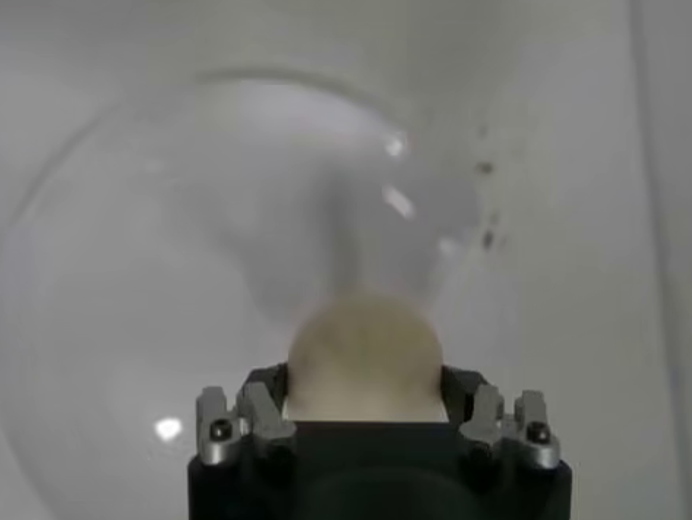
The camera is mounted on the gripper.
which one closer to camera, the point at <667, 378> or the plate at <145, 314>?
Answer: The plate at <145, 314>.
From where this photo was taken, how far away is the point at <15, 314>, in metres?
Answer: 0.27m.
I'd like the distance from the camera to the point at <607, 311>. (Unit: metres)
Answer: 0.37m.
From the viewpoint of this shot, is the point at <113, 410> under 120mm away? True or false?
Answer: False.
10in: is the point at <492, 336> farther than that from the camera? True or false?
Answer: True.
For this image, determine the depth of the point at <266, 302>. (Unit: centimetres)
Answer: 31cm.
